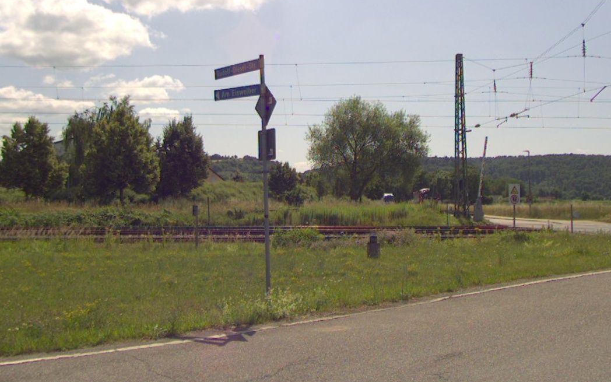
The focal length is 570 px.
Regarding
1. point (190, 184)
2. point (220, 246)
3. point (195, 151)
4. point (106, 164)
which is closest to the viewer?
point (220, 246)

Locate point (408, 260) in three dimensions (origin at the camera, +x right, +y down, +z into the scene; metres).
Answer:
(2.46, 1.60, 14.11)

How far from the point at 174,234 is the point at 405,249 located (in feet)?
35.4

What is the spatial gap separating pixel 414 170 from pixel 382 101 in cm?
817

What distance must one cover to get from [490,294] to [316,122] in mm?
55241

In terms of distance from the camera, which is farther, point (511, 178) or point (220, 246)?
point (511, 178)

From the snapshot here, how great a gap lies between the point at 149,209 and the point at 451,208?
20820 mm

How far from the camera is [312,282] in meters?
10.4

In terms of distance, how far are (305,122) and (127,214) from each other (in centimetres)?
2993

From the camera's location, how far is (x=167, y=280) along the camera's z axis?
11.0 metres

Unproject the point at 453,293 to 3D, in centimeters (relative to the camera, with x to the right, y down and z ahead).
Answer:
(227, 151, 914)

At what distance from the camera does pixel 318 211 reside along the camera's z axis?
38339mm

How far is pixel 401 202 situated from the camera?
39.9m

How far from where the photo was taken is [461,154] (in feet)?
135

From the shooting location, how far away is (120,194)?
47194mm

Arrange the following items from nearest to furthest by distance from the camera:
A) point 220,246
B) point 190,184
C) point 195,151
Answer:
point 220,246 → point 195,151 → point 190,184

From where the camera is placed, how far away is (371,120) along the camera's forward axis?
61482mm

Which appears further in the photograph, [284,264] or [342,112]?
[342,112]

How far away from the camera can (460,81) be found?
4087 centimetres

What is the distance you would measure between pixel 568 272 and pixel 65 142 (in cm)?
5375

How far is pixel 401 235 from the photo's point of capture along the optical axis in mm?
22251

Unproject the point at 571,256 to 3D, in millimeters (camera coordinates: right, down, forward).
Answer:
(6520, 1534, 14818)

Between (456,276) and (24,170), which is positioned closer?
(456,276)
